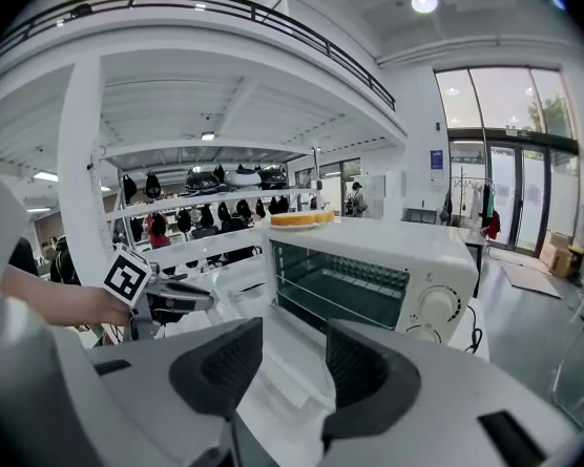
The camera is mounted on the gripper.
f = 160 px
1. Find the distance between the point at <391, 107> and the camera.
The camera is 298.8 centimeters from the point at <391, 107>.
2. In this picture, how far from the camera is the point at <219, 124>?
I'd say 223.9 centimeters.
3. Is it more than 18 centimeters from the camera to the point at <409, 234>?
Yes.
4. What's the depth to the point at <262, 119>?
Depth: 250.1 centimeters.
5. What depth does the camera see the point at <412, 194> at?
Maybe 333.7 centimeters.
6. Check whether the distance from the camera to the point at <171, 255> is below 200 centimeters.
Yes.
